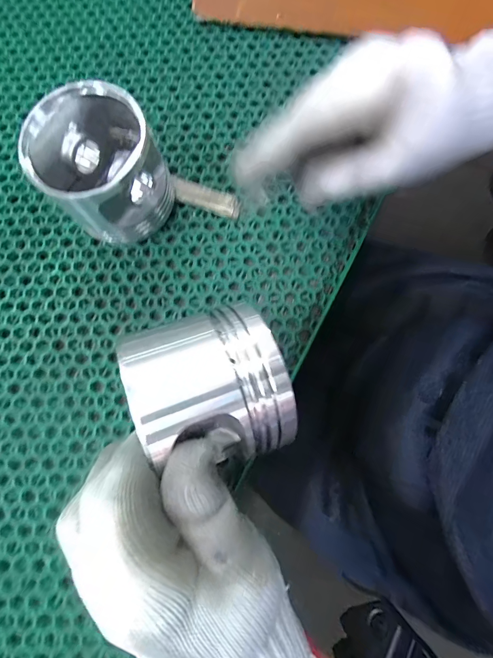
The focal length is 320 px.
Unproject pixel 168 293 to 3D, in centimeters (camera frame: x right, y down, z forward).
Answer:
(-6.0, -2.7, 24.7)

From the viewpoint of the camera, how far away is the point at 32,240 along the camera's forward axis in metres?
0.257

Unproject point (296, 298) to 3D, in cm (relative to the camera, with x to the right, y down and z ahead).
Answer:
(3.8, -2.3, 24.3)

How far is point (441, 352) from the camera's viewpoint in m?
0.298

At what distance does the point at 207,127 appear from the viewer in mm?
276

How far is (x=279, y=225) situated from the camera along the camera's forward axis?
0.842ft

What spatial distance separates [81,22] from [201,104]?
0.150 metres

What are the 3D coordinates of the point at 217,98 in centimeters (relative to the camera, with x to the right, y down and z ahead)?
(-2.5, -19.9, 28.0)

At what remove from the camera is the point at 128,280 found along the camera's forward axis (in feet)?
0.817

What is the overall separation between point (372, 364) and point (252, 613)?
300 mm

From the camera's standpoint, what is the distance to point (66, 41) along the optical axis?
0.975 feet

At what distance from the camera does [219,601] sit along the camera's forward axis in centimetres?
12.0

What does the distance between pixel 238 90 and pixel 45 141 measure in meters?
0.166

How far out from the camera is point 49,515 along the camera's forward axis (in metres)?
0.216

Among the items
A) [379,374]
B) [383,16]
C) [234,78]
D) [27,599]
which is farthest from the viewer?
[383,16]

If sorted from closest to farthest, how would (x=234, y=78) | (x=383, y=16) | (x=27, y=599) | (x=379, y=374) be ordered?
(x=27, y=599) < (x=234, y=78) < (x=379, y=374) < (x=383, y=16)

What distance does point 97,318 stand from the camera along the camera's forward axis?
0.243m

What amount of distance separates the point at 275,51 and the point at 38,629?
0.469 m

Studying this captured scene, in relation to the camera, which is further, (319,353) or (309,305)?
(319,353)

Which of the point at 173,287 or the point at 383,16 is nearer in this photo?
the point at 173,287

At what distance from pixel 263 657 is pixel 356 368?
301 millimetres

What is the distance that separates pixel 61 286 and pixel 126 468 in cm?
18.2
